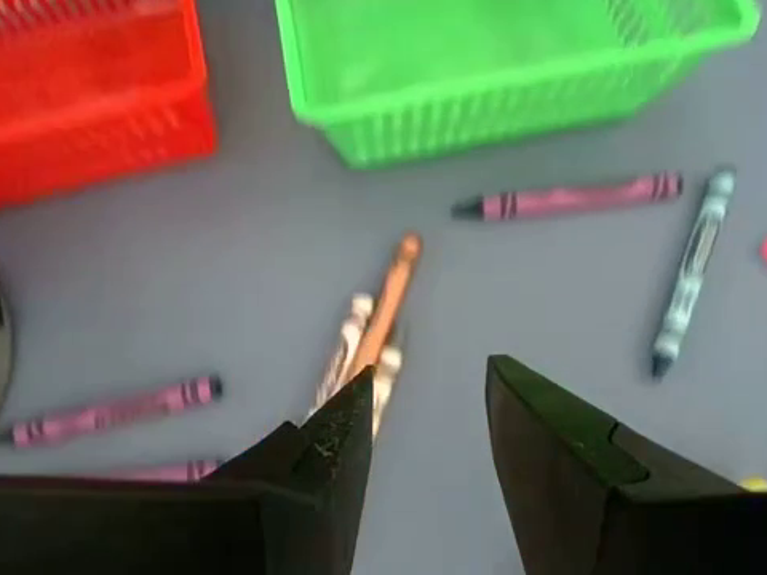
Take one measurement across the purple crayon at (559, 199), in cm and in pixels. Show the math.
Physical size ≈ 9.0 cm
Opposite edges: (452, 213), (681, 185)
Apparent size = √((681 - 452)² + (213 - 185)²) = 231 px
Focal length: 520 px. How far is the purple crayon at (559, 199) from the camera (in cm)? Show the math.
Distance = focal length · physical size / apparent size = 520 · 9.0 / 231 = 20.3 cm
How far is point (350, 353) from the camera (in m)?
0.193
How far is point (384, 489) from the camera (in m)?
0.186
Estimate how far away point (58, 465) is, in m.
0.196
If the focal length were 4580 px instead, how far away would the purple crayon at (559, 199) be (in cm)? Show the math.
Distance = focal length · physical size / apparent size = 4580 · 9.0 / 231 = 178.4 cm
